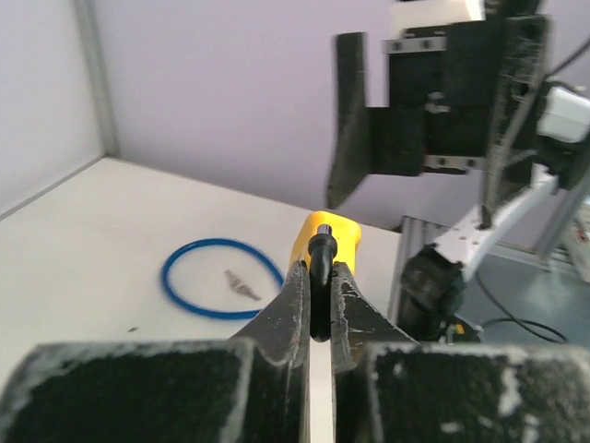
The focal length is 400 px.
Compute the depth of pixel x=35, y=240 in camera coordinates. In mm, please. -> 717
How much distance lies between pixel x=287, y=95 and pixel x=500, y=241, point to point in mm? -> 541
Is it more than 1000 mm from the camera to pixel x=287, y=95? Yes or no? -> No
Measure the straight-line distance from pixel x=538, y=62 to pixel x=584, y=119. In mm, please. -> 338
